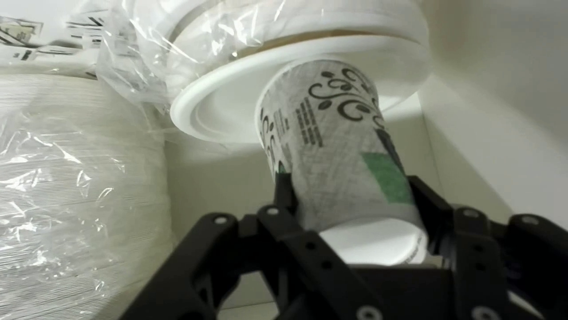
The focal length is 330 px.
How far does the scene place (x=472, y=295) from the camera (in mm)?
74

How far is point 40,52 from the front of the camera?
10.87 inches

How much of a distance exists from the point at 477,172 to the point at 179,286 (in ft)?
1.115

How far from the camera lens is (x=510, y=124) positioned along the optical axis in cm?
26.7

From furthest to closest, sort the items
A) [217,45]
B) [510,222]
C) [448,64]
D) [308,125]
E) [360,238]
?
[448,64], [217,45], [308,125], [360,238], [510,222]

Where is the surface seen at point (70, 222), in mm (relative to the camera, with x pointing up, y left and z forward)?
(-51, 180, 272)

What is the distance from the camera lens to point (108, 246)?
28.6cm

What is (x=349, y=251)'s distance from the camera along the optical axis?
0.492ft

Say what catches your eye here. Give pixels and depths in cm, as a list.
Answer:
- wrapped white plates [213,107]: 29.1 cm
- cup [328,134]: 16.0 cm

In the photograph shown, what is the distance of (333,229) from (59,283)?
24.2cm

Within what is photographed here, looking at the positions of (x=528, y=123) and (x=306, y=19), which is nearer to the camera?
(x=306, y=19)

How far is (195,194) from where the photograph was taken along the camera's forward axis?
17.96 inches

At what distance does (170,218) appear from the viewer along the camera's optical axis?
1.259 feet

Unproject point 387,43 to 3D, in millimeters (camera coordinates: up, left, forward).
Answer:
(72, -61, 198)

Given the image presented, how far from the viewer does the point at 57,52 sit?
0.281 m

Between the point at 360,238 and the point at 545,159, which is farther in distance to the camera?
the point at 545,159

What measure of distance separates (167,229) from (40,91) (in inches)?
7.11

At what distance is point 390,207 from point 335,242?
28mm
